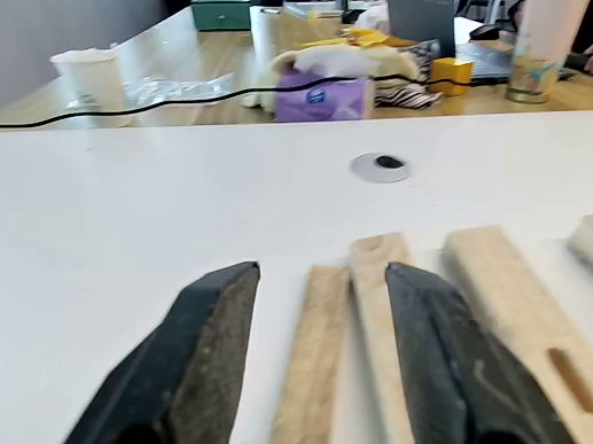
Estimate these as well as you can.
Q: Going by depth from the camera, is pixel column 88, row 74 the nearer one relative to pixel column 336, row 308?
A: nope
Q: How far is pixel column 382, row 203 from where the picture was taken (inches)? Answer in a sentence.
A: Pixel column 382, row 203 has a depth from the camera of 11.4 inches.
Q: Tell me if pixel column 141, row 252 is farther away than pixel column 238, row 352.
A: yep
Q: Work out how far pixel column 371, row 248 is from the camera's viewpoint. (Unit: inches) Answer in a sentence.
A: Pixel column 371, row 248 sits 8.8 inches from the camera.
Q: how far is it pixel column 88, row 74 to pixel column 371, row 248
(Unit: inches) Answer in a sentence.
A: Pixel column 88, row 74 and pixel column 371, row 248 are 18.6 inches apart.
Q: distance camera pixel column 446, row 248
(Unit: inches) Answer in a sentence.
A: The camera is separated from pixel column 446, row 248 by 8.9 inches.
